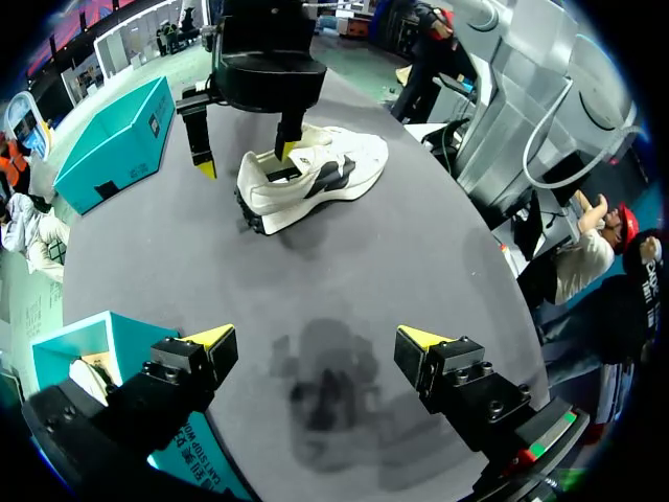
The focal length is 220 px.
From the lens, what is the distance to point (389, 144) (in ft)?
1.505

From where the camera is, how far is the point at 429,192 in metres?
0.405

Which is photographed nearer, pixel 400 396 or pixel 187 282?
pixel 400 396

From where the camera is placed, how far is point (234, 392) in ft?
0.749

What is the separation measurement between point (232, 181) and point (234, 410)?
37.8cm

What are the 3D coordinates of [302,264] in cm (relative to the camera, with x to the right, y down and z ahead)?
(-3.5, 1.9, 31.7)

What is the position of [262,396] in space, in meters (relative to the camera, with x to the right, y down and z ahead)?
(-0.083, 0.189, 0.232)

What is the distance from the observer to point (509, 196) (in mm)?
591

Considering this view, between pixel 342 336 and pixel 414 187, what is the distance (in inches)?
12.27

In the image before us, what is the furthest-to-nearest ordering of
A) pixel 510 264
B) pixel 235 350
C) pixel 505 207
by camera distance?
pixel 505 207 → pixel 510 264 → pixel 235 350

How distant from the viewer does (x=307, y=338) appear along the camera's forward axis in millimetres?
273

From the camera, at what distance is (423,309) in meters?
0.303

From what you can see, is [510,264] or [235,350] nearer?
[235,350]

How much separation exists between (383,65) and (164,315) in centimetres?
435.3

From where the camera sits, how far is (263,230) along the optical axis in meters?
0.323

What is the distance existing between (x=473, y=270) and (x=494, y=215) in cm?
57.5

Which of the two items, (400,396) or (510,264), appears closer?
(400,396)

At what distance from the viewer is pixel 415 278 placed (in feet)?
1.060

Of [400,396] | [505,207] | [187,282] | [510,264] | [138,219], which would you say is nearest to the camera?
[400,396]

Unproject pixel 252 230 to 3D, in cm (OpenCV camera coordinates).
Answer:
(-11.7, -3.1, 33.2)

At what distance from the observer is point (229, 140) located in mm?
424

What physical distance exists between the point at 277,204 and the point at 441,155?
0.832m

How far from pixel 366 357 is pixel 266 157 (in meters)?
0.310
